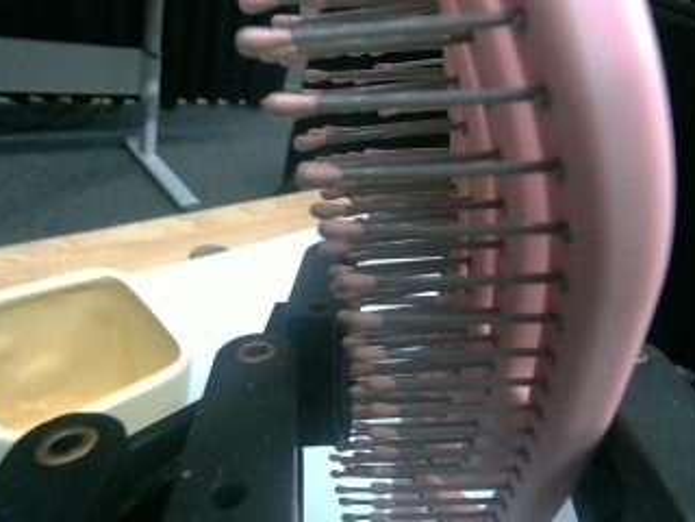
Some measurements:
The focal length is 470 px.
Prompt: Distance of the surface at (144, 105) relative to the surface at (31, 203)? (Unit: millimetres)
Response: 472 mm

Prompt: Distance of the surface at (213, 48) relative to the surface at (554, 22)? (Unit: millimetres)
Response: 2358 mm

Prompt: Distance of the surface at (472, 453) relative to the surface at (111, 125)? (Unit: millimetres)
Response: 2147 mm

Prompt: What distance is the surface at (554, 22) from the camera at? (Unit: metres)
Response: 0.044 m

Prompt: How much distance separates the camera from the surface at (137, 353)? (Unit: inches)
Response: 10.1 in

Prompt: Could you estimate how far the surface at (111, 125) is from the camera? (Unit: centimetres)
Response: 191.1 cm

